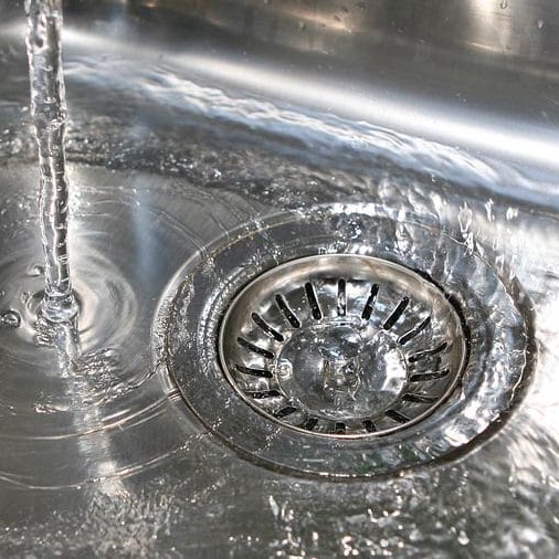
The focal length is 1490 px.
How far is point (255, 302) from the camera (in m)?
0.471
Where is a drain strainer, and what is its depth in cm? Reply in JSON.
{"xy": [346, 341], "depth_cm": 46.2}
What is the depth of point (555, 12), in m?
0.489
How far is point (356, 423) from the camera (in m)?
0.442
